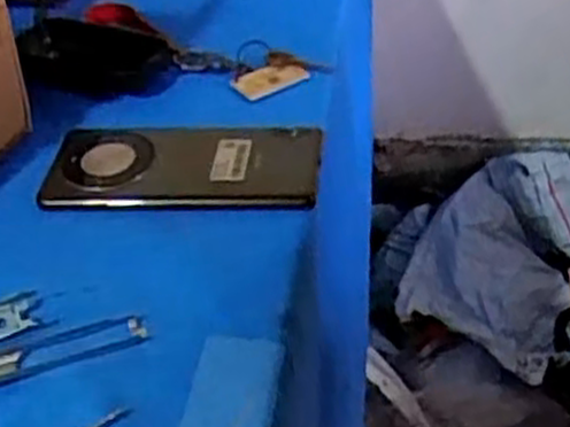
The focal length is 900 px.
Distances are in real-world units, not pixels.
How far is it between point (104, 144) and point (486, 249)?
61.6 cm

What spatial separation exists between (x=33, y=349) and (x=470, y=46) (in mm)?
702

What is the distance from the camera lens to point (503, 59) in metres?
1.018

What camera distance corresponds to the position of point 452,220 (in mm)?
1061

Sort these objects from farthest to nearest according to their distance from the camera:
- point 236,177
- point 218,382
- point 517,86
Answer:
point 517,86 > point 236,177 > point 218,382

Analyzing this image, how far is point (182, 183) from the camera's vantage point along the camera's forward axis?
0.538 meters

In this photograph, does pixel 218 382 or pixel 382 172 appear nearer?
pixel 218 382

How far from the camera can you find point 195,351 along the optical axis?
45.1 centimetres

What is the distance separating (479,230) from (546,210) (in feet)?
0.285

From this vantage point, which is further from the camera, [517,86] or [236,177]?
[517,86]

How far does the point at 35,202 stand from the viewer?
1.774ft

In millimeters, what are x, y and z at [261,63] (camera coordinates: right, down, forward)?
(-16, -105, 639)

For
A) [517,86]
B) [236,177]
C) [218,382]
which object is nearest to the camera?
[218,382]

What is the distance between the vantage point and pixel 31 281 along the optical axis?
488 mm

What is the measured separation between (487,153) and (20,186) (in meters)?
0.685

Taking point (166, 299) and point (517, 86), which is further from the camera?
point (517, 86)

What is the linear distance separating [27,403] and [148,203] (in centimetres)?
14.6

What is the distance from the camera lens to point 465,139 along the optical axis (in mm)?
1097

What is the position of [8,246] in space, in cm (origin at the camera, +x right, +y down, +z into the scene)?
(-15.1, 1.8, 51.5)

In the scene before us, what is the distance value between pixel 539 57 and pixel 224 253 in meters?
0.631

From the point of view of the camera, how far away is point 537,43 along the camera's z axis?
0.999m

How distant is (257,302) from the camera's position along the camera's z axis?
470mm

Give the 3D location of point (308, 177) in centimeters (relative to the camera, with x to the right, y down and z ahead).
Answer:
(1.4, -2.1, 53.0)
